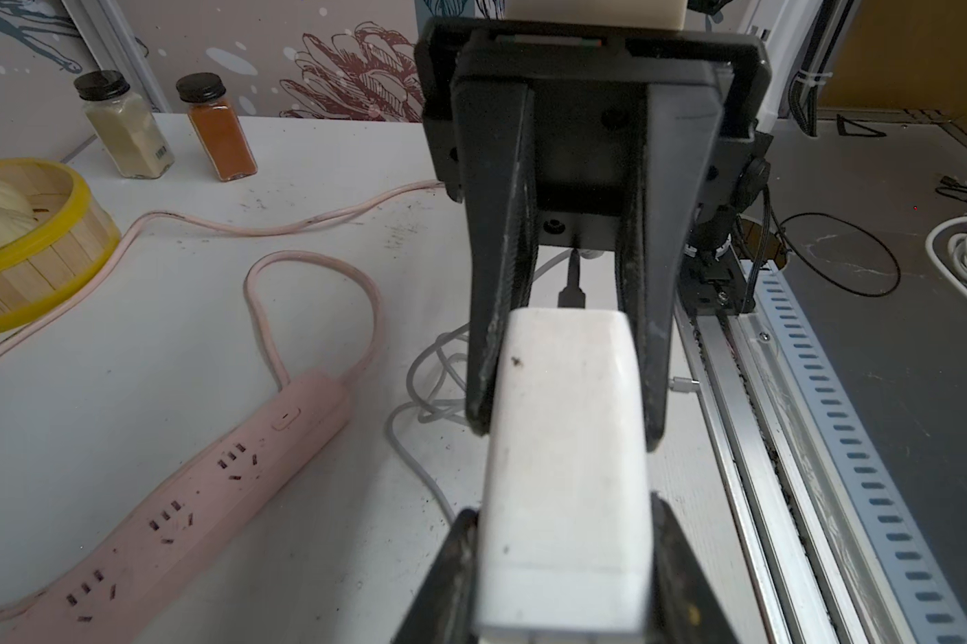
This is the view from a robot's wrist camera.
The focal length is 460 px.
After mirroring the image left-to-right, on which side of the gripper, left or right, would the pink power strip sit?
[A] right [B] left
A
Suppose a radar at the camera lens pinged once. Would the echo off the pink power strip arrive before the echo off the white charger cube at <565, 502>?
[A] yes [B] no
B
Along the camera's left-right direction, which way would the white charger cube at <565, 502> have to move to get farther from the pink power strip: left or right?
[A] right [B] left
A
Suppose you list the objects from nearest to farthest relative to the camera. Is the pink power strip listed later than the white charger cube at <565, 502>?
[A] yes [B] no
A
